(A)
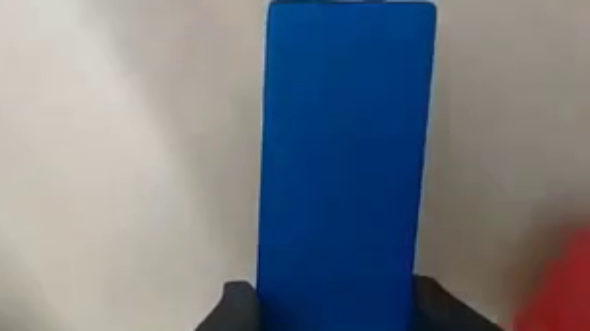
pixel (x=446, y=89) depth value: 13.3 cm
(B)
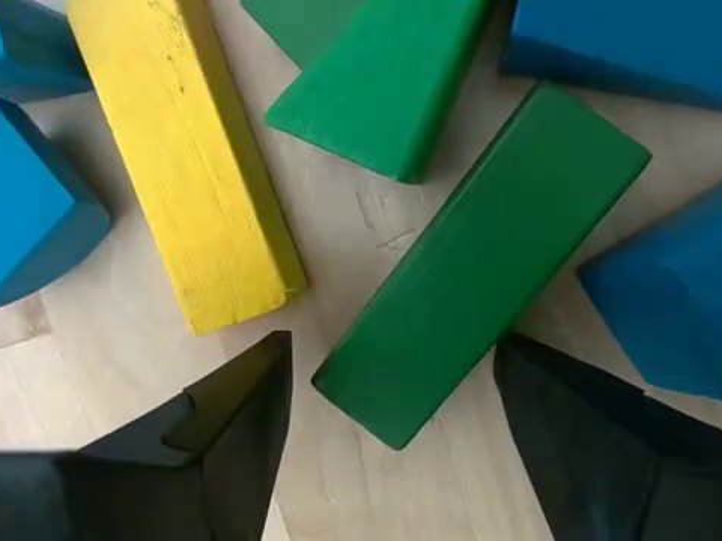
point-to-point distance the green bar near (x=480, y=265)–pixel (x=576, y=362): 2.5 cm
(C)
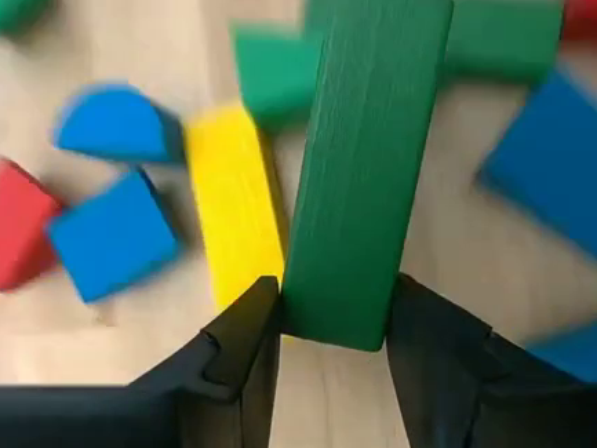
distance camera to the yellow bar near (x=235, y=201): 13.5 cm
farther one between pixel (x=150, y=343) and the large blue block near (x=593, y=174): pixel (x=150, y=343)
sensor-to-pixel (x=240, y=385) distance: 5.9 cm
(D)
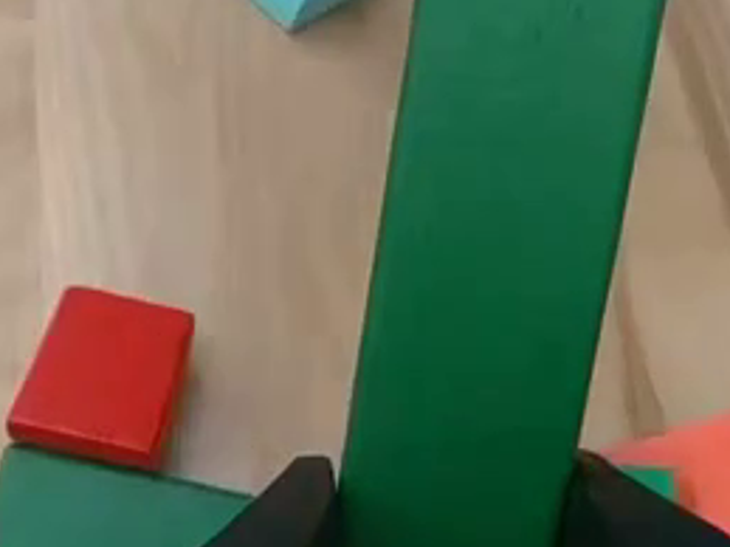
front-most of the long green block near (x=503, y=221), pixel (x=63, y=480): the long green block near (x=503, y=221)
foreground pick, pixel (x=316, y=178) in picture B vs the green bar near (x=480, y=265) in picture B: the green bar near (x=480, y=265) in picture B
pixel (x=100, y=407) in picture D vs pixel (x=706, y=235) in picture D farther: pixel (x=706, y=235) in picture D
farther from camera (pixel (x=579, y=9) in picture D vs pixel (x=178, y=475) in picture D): pixel (x=178, y=475) in picture D
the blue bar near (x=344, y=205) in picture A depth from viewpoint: 9.5 cm
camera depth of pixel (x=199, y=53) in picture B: 9.5 cm
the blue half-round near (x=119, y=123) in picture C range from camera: 13.2 cm
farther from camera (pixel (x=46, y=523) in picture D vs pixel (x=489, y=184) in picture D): pixel (x=46, y=523) in picture D
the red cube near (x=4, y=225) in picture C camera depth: 14.6 cm
